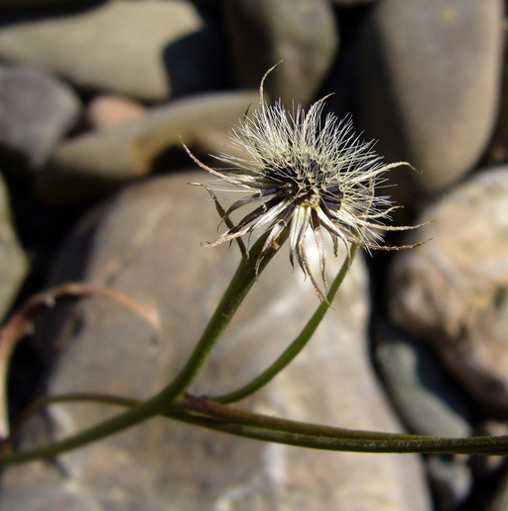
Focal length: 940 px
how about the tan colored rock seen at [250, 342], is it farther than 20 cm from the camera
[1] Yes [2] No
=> 2
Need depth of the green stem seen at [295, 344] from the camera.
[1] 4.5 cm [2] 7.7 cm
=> 2
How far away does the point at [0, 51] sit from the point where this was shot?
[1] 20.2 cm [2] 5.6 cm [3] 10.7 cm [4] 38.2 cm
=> 1
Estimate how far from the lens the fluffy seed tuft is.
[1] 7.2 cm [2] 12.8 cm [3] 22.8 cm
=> 1
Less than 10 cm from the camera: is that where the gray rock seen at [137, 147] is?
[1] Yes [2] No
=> 2
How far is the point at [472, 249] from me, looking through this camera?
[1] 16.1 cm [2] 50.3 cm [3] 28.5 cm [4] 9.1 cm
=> 1
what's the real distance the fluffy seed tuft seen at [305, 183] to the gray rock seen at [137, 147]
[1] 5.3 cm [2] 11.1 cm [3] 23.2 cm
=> 2
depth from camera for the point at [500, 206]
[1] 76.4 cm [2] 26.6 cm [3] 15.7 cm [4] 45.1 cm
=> 3
